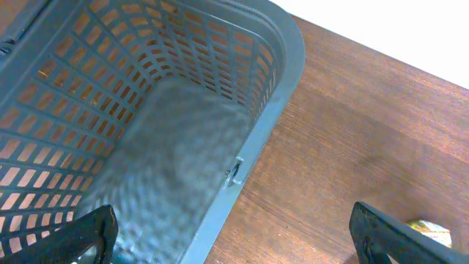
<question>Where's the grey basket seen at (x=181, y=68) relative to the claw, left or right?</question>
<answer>left</answer>
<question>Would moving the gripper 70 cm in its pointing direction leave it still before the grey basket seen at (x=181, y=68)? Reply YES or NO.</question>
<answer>NO</answer>
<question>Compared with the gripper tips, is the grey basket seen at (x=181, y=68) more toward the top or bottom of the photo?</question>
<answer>top</answer>
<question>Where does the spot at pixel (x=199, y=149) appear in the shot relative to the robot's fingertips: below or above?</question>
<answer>above</answer>
